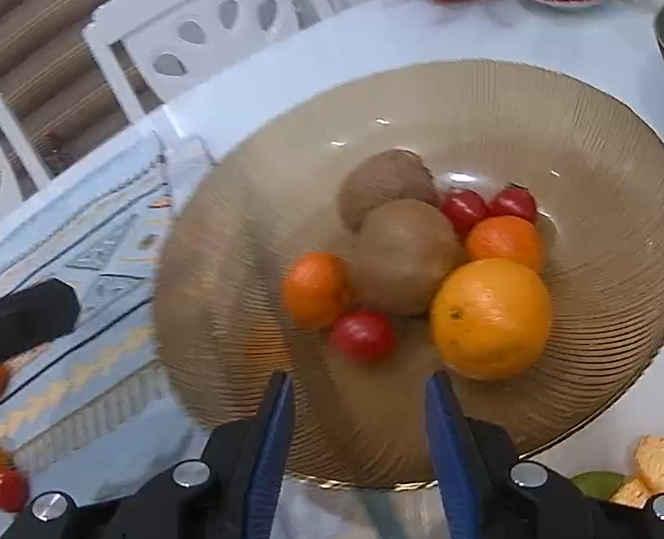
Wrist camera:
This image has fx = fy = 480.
If you stretched a string from the spot at [58, 160] straight to the spot at [645, 209], how long would it be? (in inches) Just the number. 80.7
If you stretched a string from the spot at [140, 25] straight to the spot at [107, 118], how long would it be? (in inches) Just the number. 50.0
If you stretched a string from the spot at [492, 407] straight to the spot at [343, 432], how long would it be? (in inches) Just the number. 2.8
The spot at [343, 432] or the spot at [107, 118]: which one is farther away from the camera? spot at [107, 118]
